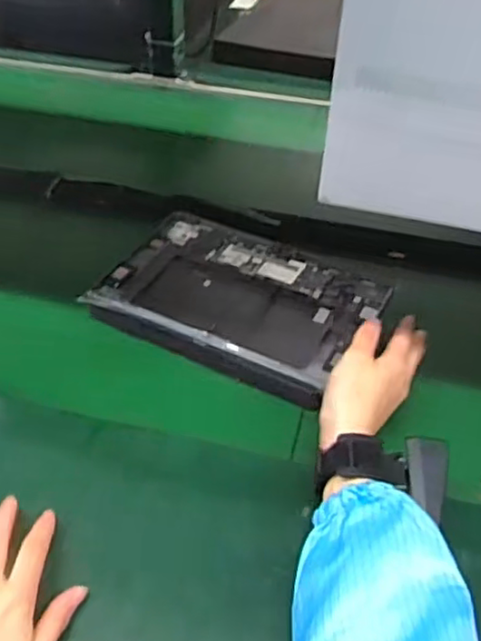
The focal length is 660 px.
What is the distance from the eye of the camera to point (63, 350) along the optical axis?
57.7 centimetres

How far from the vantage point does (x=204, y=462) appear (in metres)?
0.515

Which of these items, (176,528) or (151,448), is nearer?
(176,528)

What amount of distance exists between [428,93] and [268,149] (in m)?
0.545

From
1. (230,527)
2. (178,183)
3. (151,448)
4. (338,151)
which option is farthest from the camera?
(178,183)

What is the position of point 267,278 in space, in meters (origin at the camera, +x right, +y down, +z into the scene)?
(0.026, -0.041, 0.649)

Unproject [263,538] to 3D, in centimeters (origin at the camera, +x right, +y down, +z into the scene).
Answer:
(1.6, 15.4, 45.8)

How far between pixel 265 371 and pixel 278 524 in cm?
13.8

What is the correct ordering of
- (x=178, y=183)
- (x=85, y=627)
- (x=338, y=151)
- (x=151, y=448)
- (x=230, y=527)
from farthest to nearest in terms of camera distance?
(x=178, y=183)
(x=338, y=151)
(x=151, y=448)
(x=230, y=527)
(x=85, y=627)

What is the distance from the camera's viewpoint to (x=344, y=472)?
1.454 ft

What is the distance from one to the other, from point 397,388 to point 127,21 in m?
0.850

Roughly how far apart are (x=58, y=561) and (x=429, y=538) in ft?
0.823

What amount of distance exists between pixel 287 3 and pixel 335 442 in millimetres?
900

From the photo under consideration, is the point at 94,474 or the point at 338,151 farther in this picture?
the point at 338,151

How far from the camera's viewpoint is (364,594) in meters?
0.359

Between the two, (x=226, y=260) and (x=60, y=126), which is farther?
(x=60, y=126)

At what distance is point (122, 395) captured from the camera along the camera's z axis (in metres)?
0.553

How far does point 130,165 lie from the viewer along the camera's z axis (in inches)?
48.84

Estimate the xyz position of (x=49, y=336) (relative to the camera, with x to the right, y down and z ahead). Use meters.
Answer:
(-0.171, 0.014, 0.584)

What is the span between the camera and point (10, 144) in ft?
4.195

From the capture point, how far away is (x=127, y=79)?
104.1 centimetres

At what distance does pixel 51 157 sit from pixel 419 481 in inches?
41.25

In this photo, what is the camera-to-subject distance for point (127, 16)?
1.087m
